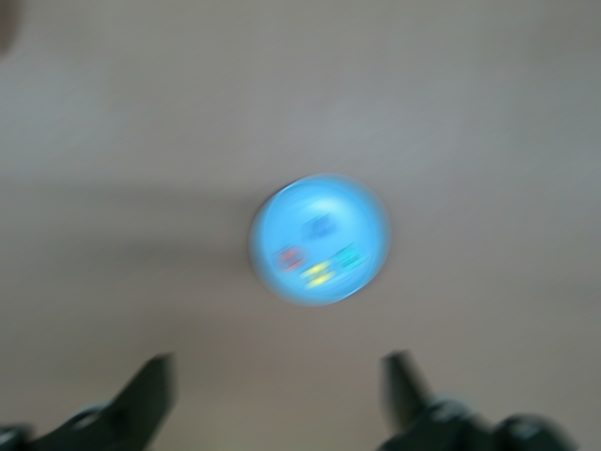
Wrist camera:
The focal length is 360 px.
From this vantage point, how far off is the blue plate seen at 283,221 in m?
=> roughly 0.570 meters
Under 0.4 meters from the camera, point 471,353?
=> no
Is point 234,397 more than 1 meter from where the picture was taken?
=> no
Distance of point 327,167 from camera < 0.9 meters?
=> yes
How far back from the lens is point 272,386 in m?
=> roughly 0.624 meters
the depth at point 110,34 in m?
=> roughly 0.528 meters
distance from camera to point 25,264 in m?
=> roughly 0.582 meters
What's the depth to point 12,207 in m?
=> roughly 0.566 meters
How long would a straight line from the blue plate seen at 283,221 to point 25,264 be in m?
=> roughly 0.425 meters
